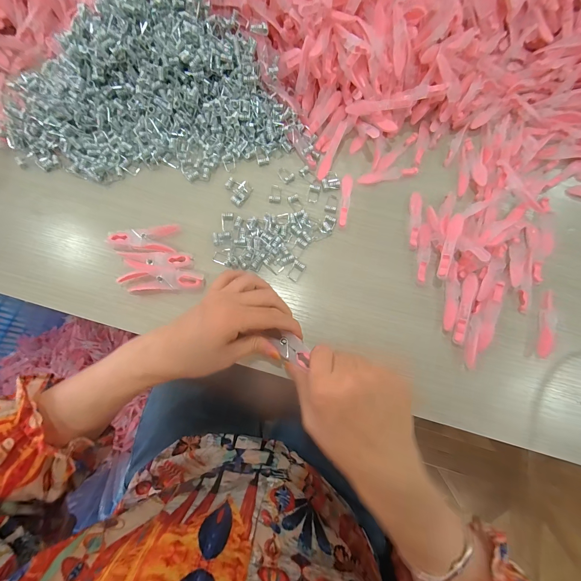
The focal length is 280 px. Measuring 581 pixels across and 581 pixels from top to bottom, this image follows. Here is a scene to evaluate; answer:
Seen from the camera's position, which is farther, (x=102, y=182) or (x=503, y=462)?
(x=503, y=462)

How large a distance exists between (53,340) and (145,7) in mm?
938

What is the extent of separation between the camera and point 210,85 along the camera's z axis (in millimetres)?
350

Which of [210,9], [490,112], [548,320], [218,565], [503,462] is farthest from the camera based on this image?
[503,462]

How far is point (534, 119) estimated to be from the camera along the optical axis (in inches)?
14.82

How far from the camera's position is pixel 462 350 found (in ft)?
0.959

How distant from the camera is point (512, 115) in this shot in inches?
15.18

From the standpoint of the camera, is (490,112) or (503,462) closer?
(490,112)

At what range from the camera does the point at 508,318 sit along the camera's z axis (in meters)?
0.308

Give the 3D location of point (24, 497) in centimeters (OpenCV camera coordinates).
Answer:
(-21.7, 16.9, 22.9)

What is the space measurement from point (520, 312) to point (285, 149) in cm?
34.1

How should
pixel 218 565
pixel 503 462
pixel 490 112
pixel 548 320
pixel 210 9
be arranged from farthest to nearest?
pixel 503 462
pixel 490 112
pixel 210 9
pixel 548 320
pixel 218 565

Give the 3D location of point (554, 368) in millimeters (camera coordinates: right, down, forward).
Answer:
(279, 83, 296)

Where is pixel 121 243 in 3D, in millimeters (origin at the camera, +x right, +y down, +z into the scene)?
(-190, -53, 315)

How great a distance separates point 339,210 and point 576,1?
1.492 ft

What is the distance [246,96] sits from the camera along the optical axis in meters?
0.355

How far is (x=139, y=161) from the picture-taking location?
1.154 ft

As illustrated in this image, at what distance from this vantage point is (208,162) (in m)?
0.353

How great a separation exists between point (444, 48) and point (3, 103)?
0.565 m

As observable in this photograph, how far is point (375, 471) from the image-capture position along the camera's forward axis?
20.9 centimetres

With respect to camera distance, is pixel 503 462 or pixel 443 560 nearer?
pixel 443 560

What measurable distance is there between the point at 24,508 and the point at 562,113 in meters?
0.732

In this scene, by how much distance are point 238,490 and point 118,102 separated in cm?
47.2
